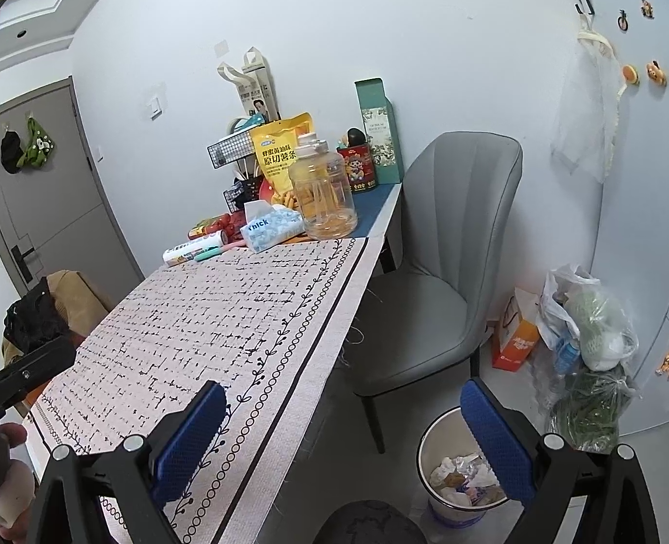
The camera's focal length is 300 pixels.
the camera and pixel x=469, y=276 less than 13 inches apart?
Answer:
No
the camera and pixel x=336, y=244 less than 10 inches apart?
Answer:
No
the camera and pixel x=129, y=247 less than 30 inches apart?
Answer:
No
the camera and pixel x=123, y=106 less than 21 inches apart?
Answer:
No
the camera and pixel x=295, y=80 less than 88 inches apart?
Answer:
Yes
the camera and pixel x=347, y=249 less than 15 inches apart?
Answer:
No
